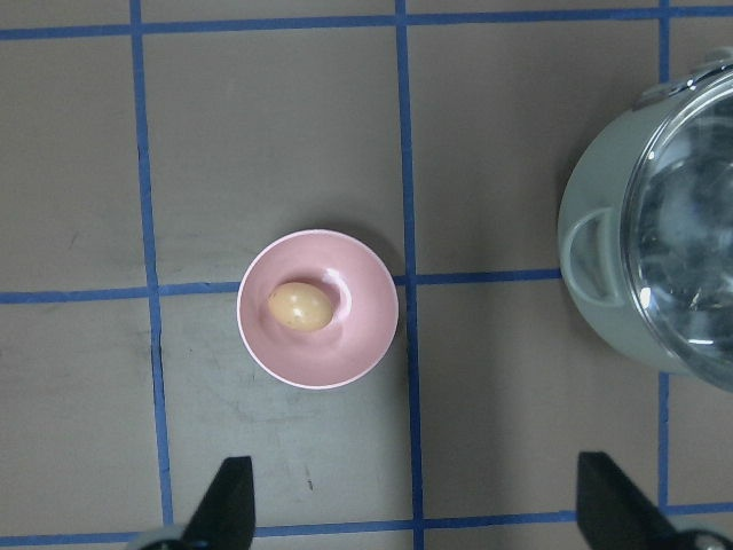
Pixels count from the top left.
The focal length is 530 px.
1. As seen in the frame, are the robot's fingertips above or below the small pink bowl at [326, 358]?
below
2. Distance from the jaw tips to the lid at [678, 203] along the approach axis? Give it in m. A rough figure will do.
0.29 meters
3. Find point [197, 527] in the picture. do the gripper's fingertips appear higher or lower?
higher
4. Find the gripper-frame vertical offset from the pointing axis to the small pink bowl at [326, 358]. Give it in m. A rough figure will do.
0.05 meters down
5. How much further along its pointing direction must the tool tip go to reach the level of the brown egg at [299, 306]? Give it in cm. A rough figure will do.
30 centimeters
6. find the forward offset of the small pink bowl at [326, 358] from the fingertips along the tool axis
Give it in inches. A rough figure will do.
13 inches
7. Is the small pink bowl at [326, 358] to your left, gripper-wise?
yes
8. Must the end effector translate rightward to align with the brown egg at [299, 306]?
no
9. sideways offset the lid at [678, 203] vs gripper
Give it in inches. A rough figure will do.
10 inches to the right
